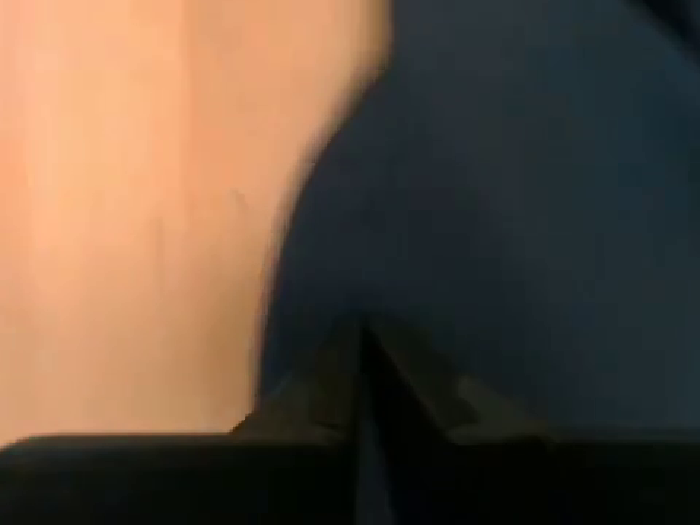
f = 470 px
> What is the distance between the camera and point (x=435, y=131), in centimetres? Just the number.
12.4
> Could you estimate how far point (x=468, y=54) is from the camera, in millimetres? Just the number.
128
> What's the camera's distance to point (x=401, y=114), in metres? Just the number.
0.125
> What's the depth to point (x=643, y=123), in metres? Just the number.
0.129
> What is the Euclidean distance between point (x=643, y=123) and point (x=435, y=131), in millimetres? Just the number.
55
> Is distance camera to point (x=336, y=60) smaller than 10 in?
yes
